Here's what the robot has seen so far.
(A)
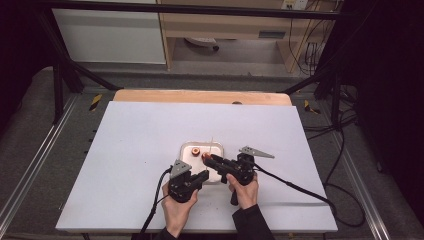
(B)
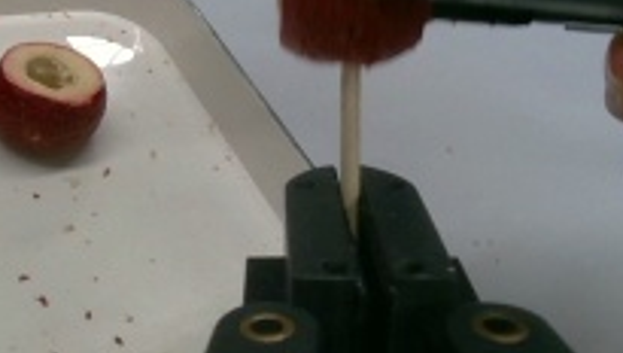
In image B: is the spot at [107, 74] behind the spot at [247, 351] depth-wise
yes
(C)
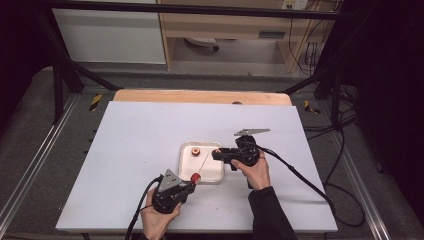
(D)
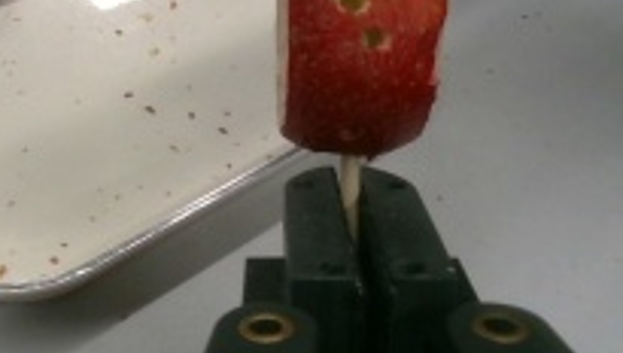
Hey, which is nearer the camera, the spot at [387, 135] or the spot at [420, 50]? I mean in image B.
spot at [387, 135]
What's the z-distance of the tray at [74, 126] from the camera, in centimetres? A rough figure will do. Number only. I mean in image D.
16
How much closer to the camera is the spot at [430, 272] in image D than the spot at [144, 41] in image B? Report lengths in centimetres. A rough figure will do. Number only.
15
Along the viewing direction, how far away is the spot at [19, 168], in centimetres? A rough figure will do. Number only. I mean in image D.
15
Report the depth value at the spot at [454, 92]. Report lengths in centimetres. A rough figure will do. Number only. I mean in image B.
29
